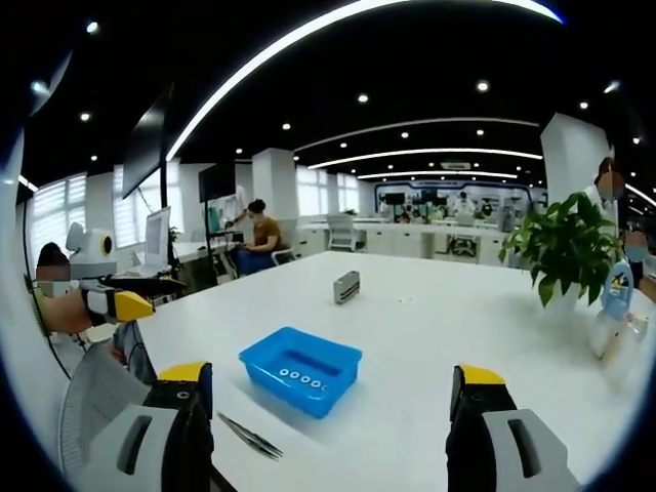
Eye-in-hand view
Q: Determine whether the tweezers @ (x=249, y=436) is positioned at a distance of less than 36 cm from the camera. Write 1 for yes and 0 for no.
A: 1
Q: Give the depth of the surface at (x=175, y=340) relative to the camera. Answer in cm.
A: 40.7 cm
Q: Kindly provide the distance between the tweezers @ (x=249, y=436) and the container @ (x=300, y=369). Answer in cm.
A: 15.8 cm
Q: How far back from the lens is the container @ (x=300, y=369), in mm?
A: 343 mm
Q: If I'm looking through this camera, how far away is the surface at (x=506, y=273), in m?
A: 0.737 m
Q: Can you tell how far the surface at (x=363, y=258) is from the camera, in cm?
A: 115.2 cm
